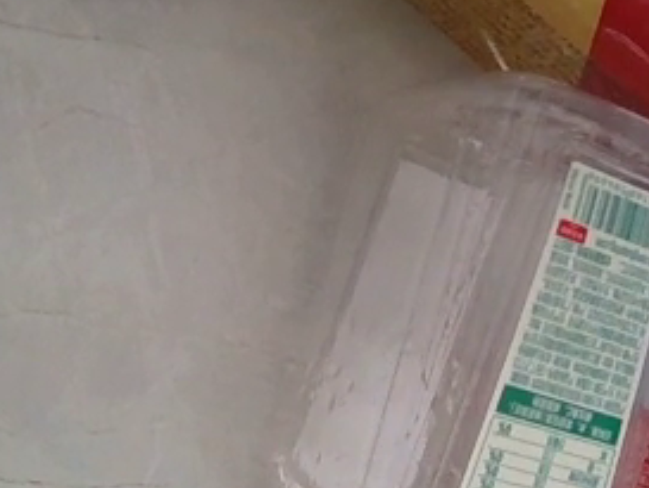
The camera is separated from the spot at pixel 471,124 by 16.6cm.
Weighing the spot at pixel 181,98 against the spot at pixel 498,108 for camera distance, the nearer is the spot at pixel 498,108.
The distance from the camera to the spot at pixel 334,136 is 21.1cm.
The estimated depth of the spot at pixel 559,277 from the camera is 16.2cm.
As the crow flies, the spot at pixel 635,70 to the spot at pixel 148,103 is 9.5cm.
